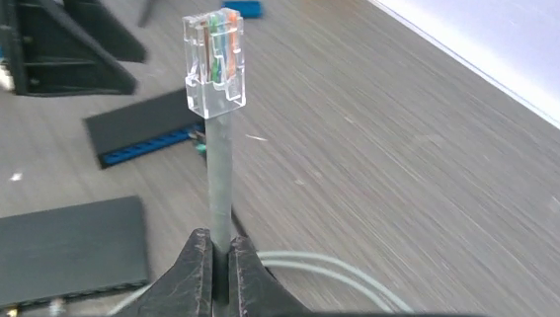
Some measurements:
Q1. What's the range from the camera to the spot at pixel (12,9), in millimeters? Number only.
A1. 264

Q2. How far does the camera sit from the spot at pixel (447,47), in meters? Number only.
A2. 0.678

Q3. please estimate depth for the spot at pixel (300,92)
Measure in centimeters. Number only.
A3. 59.9

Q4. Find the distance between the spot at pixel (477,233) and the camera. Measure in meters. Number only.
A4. 0.473

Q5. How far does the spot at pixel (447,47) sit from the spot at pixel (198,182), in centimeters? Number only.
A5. 43.5

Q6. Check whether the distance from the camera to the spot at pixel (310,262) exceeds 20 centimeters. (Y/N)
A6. Y.

